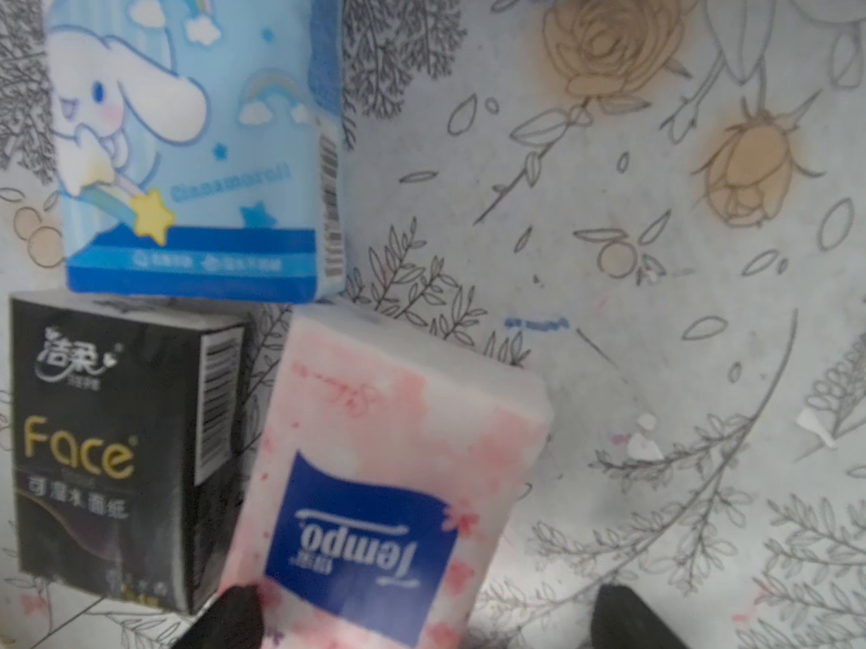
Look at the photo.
Input: If the pink-white packet at x=407, y=427 were exchanged with the teal packet at x=190, y=13, would the pink-white packet at x=407, y=427 have to travel leftward in the camera's view?
Output: yes
Input: Which should a helper touch first if told to work through the objects from right to left in this photo, the pink-white packet at x=407, y=427 or the teal packet at x=190, y=13?
Output: the pink-white packet
Input: Would the test x < width / 2 evaluate to true for the box at x=124, y=368?
Output: yes
